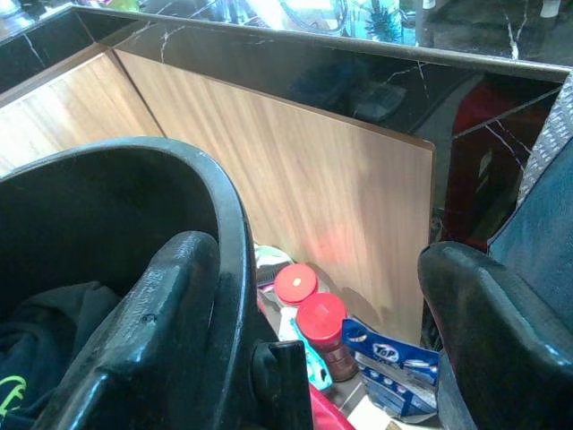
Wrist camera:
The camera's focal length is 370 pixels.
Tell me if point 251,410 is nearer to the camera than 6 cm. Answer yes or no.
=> no
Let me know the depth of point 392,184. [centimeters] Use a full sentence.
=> Relative to the camera, point 392,184 sits at a depth of 48.0 cm.
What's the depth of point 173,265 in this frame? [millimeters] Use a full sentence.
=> Point 173,265 has a depth from the camera of 77 mm.
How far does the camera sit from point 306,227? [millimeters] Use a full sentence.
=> The camera sees point 306,227 at a depth of 819 mm.
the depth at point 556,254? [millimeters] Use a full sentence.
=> The estimated depth of point 556,254 from the camera is 239 mm.
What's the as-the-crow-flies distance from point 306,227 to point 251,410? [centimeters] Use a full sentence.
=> distance from point 306,227 to point 251,410 is roughly 73.8 cm
